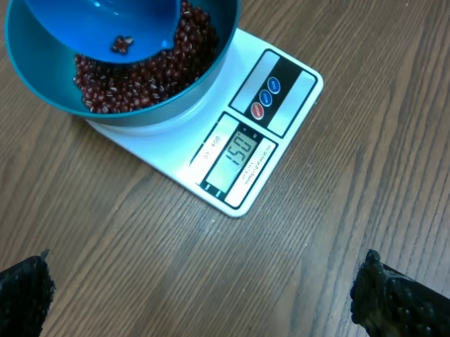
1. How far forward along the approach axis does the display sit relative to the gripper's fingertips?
18.2 centimeters
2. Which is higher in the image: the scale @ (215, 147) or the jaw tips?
the scale @ (215, 147)
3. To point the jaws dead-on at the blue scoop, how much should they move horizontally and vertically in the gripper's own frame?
left by 8.7 centimeters, up by 6.7 centimeters
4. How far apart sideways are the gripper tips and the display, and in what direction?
right by 2.7 centimeters
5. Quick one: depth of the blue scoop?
23.6 centimeters
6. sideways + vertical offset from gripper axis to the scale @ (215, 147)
right by 0.6 centimeters, down by 3.8 centimeters
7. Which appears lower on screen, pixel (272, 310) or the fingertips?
pixel (272, 310)
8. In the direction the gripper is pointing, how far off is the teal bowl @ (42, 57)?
18.8 centimeters
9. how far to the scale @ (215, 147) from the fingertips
18.7 centimeters
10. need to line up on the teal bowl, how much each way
left by 12.9 centimeters, up by 3.6 centimeters
